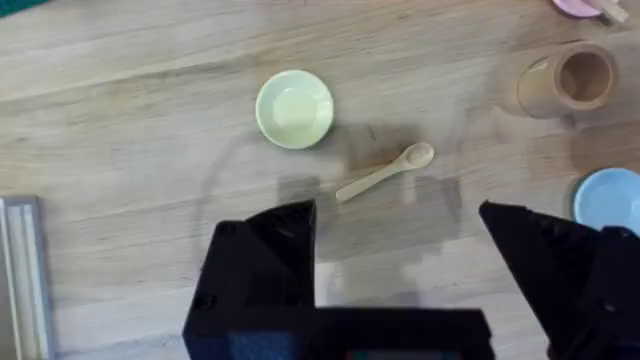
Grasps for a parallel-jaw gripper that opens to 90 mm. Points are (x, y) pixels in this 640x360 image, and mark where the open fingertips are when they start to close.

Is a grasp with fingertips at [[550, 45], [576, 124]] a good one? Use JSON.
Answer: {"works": true}

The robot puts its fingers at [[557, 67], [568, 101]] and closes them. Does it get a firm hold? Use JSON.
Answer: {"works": false, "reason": "too_narrow"}

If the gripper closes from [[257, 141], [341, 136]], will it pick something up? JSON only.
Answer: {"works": false, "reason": "slips"}

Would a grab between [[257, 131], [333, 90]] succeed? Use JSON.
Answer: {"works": true}

